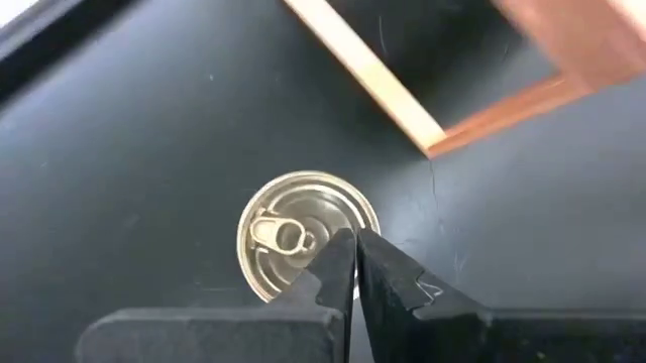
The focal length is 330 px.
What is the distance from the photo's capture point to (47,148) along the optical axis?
9.01 inches

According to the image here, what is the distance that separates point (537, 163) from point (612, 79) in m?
0.18

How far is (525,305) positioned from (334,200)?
0.17 meters

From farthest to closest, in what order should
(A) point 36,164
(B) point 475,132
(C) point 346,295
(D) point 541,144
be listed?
1. (D) point 541,144
2. (A) point 36,164
3. (B) point 475,132
4. (C) point 346,295

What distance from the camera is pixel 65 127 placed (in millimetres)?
231

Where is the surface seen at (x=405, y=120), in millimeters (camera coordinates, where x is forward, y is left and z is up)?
(242, -59, 48)

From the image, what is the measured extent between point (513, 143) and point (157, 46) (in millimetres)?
284

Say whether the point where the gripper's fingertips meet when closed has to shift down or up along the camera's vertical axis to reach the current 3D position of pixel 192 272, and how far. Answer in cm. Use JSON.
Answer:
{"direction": "down", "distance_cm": 4.3}

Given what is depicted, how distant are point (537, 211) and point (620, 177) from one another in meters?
0.08

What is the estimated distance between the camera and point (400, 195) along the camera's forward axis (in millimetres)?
247

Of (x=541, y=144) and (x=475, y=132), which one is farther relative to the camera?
(x=541, y=144)

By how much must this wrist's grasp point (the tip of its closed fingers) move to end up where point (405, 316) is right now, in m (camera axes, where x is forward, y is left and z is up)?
(-0.050, -0.004, -0.005)

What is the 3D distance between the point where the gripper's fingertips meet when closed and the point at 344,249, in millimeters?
24

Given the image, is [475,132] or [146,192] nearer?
[475,132]

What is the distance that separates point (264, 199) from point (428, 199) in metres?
0.12

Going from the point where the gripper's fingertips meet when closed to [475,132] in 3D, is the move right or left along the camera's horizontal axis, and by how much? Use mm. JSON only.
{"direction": "right", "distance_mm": 71}

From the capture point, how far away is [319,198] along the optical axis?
238 millimetres

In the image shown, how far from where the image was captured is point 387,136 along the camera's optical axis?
249 millimetres

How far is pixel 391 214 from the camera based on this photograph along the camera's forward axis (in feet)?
0.80

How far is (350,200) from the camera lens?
0.790ft

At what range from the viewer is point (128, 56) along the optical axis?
240 mm

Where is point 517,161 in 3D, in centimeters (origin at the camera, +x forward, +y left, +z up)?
(25.7, -15.2, 1.8)

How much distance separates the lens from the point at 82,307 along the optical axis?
223 mm

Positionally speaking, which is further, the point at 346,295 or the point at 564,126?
the point at 564,126

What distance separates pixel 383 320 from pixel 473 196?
206mm

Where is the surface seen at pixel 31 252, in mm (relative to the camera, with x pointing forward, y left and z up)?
(223, 203, -47)

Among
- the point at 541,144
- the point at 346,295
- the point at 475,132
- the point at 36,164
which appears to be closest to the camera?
the point at 346,295
